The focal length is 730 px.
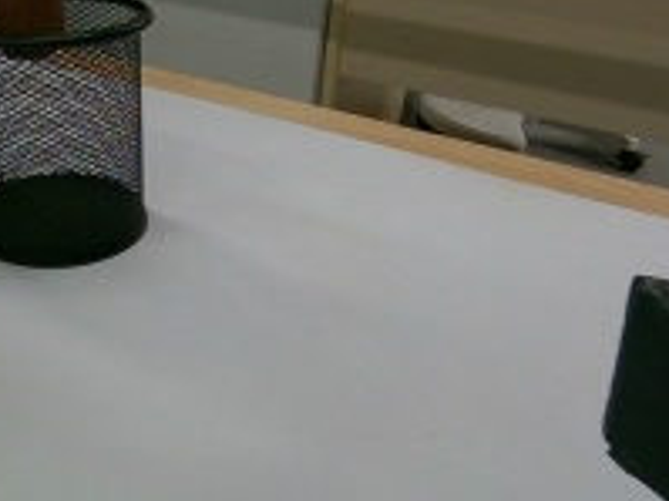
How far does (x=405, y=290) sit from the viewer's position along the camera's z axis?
0.324 m

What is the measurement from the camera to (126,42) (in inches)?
11.06

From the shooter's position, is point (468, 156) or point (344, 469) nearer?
point (344, 469)

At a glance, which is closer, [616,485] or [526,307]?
[616,485]

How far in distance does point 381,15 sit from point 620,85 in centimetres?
45.1

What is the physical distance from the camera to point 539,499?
0.761ft

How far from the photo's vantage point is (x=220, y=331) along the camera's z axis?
0.917 ft

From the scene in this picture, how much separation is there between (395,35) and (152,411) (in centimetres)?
135.5

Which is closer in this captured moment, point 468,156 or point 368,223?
point 368,223

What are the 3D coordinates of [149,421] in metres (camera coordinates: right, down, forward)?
(-0.061, 0.056, 0.232)

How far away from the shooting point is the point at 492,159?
0.513m

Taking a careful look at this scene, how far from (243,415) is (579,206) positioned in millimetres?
253

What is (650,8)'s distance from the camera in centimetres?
130.7

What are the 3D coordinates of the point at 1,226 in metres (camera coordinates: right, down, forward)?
(-0.141, -0.010, 0.292)

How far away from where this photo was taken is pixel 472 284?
33.5 centimetres

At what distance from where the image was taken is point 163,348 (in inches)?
10.43

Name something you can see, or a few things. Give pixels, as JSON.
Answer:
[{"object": "mesh cup", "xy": [48, 132]}]

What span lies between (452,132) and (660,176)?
523 millimetres
